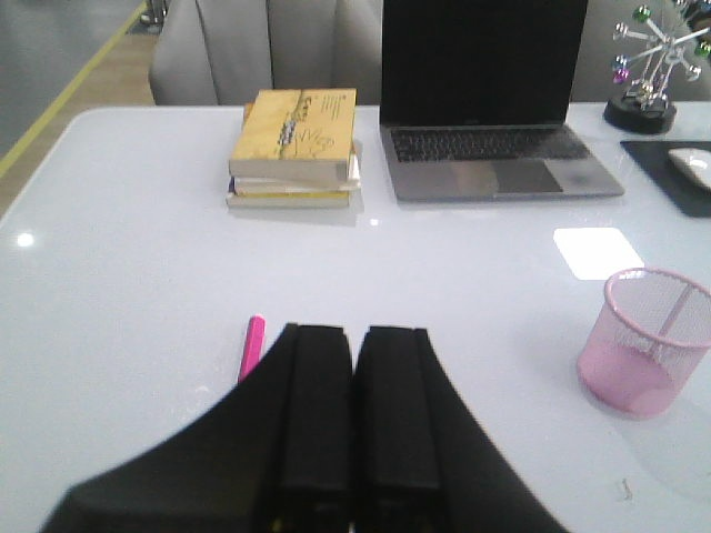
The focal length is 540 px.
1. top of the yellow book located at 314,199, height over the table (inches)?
0.7
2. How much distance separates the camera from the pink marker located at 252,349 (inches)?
19.1
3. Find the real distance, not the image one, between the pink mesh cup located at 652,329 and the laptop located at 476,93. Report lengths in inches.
18.9
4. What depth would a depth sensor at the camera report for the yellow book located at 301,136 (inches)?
27.3
